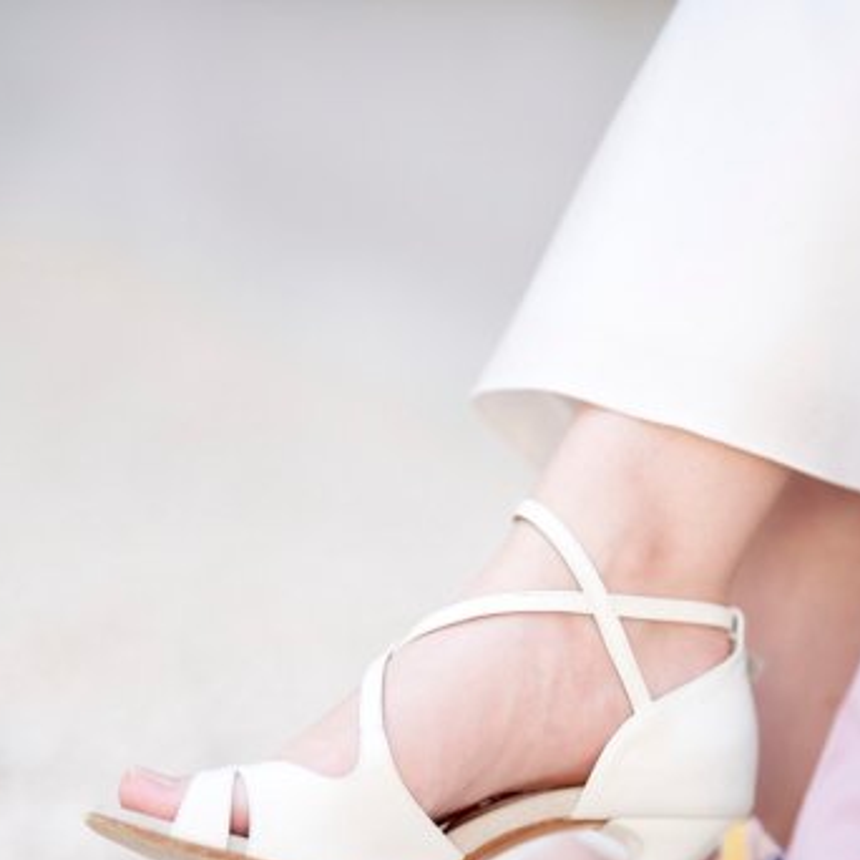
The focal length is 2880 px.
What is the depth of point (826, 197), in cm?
102.1
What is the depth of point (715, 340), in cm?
102.9
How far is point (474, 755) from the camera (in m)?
1.036
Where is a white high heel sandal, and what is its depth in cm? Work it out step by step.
Pixel: (421, 853)
Opposite edges: (94, 828), (753, 717)
Size in pixels = √((753 − 94)² + (828 − 717)²) = 668 px
Physical size ≈ 24.1 cm
Distance from the camera = focal length × physical size / size in pixels = 2880 × 24.1 / 668 = 103.9 cm
